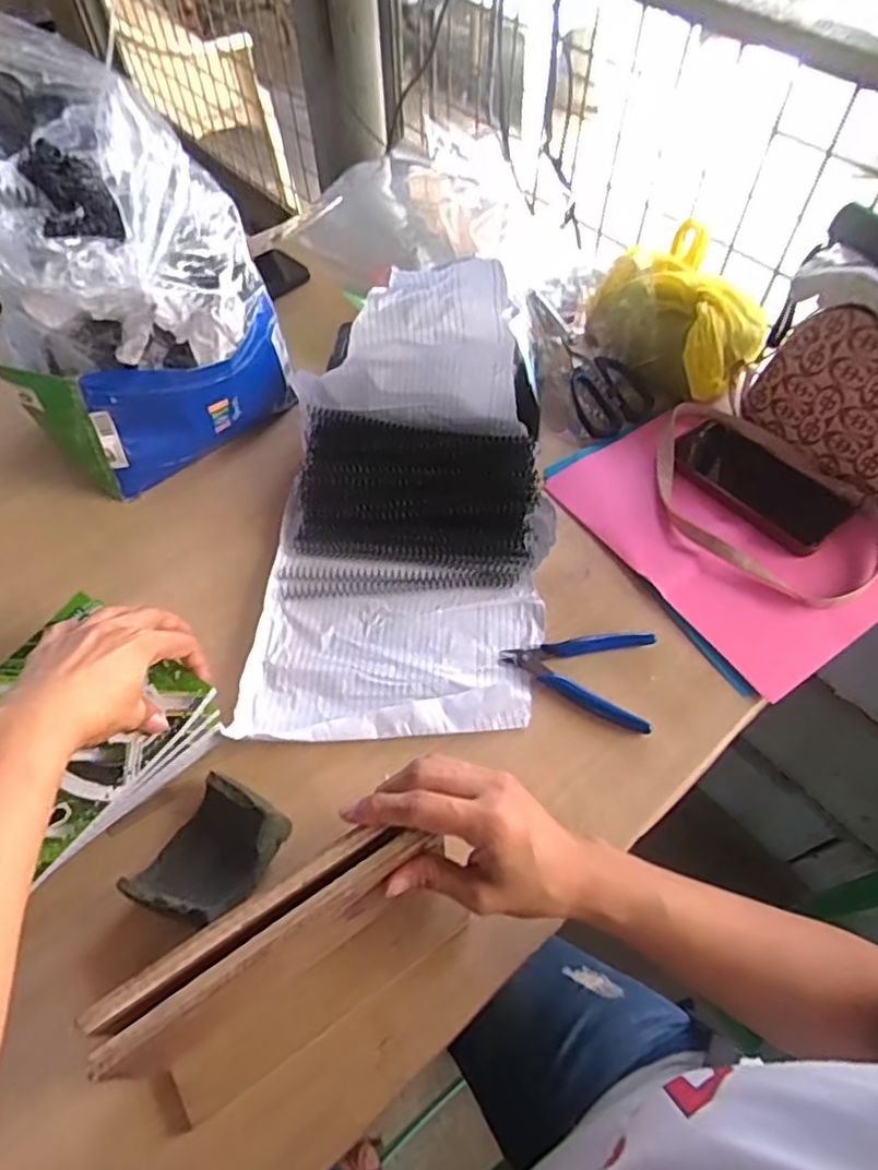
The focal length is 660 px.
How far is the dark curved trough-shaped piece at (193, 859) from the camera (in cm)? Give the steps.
Opposite edges: (260, 797), (160, 915)
Physical span across the view: about 10.5 cm
Apparent span = sqrt((260 - 160)^2 + (915 - 797)^2) = 155 px
Distance from the camera = focal length * physical span / apparent span = 660 * 10.5 / 155 = 44.7 cm
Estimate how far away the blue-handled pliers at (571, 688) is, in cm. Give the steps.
Opposite edges: (502, 653), (650, 733)
Physical span across the view: about 14.0 cm
Apparent span = sqrt((650 - 502)^2 + (733 - 653)^2) = 168 px
Distance from the camera = focal length * physical span / apparent span = 660 * 14.0 / 168 = 55.0 cm
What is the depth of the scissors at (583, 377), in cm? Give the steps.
Opposite edges: (526, 300), (655, 413)
Physical span across the view: about 18.5 cm
Apparent span = sqrt((655 - 526)^2 + (413 - 300)^2) = 171 px
Distance from the camera = focal length * physical span / apparent span = 660 * 18.5 / 171 = 71.4 cm
